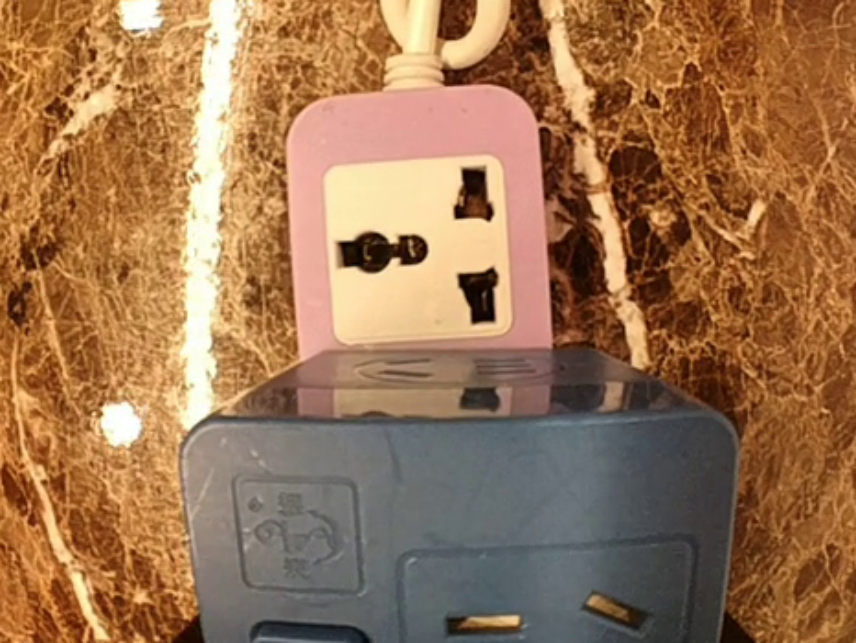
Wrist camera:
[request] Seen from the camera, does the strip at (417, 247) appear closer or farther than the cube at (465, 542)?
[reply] farther
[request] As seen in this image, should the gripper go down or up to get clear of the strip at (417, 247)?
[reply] down
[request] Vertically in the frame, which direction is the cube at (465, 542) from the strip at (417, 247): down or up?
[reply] down
